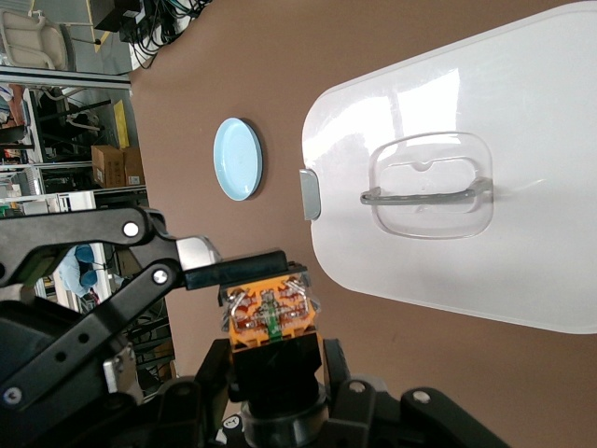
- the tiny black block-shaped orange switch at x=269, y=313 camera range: 13 cm
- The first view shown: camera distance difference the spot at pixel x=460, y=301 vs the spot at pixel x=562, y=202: 7 cm
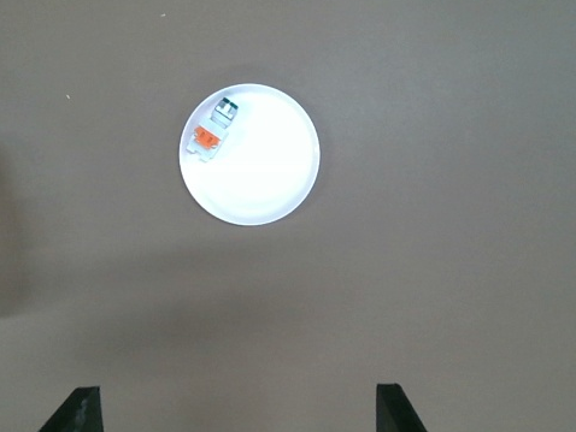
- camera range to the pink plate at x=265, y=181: 63 cm
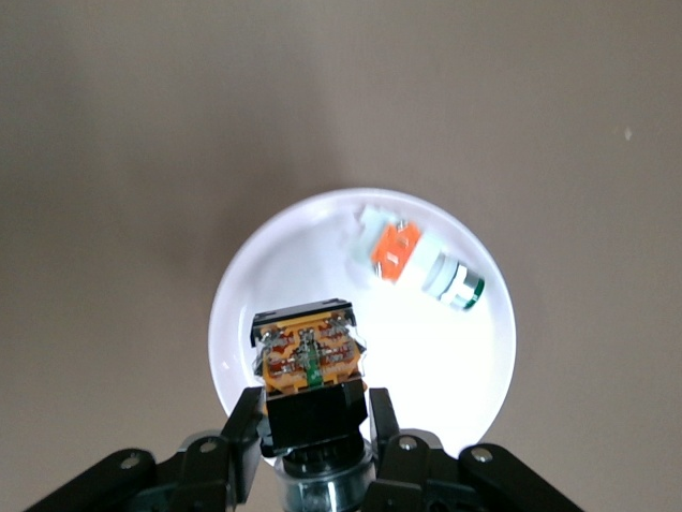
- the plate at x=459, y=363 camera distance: 26 cm
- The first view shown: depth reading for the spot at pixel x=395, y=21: 50 cm
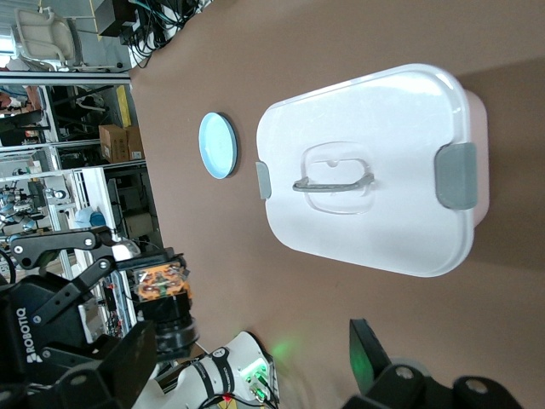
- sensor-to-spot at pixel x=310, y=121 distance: 46 cm
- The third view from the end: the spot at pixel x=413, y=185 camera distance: 64 cm
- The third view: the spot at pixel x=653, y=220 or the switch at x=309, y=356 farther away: The spot at pixel x=653, y=220
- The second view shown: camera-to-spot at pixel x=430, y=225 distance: 64 cm
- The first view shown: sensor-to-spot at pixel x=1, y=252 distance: 15 cm
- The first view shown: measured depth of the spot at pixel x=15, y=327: 15 cm
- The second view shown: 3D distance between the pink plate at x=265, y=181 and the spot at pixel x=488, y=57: 33 cm
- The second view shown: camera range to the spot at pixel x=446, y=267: 65 cm
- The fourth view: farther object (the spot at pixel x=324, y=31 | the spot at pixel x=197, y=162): The spot at pixel x=197, y=162
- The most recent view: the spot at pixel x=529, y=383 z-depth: 46 cm
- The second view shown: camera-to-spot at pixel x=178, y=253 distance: 64 cm
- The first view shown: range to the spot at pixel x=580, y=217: 25 cm
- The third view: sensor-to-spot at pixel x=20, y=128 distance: 26 cm
